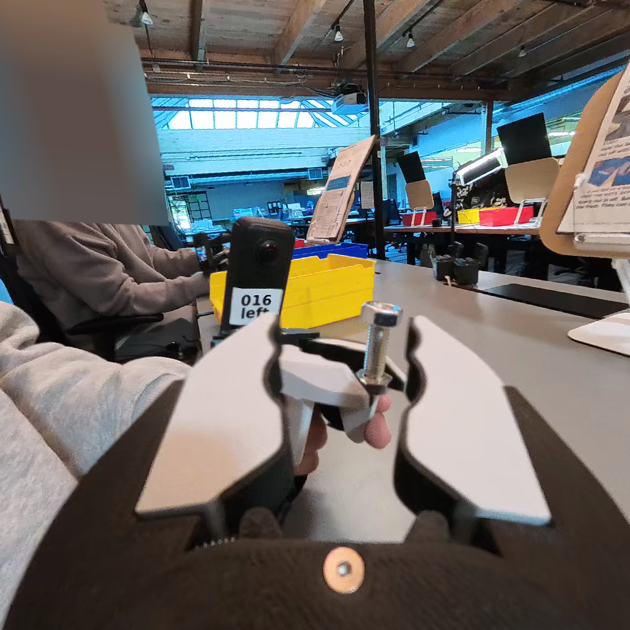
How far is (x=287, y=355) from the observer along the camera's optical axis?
176 millimetres

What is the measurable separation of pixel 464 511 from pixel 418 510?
0.045ft

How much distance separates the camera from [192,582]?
0.157 feet

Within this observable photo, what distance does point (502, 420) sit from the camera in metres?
0.08

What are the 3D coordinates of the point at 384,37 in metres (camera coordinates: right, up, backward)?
(1.032, 3.911, -5.029)

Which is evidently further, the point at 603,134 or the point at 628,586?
the point at 603,134

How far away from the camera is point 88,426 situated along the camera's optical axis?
29.0cm

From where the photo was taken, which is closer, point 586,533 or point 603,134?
point 586,533

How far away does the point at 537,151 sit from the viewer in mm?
1800

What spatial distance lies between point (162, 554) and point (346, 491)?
22.6cm

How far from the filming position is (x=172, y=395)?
8.9cm

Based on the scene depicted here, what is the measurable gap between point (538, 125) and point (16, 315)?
2.21 m

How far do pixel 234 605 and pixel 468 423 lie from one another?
5.9 cm

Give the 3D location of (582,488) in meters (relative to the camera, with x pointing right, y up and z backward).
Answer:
(0.053, -0.035, -0.060)

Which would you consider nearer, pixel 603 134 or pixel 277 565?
pixel 277 565

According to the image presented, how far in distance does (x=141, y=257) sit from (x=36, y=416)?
3.254 feet

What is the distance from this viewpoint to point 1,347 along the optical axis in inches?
12.91

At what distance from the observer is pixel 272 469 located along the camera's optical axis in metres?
0.07

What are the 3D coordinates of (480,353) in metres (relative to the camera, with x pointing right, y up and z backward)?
(0.231, -0.056, -0.444)

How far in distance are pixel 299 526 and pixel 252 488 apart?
19.9cm

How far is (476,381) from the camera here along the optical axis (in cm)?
8.9
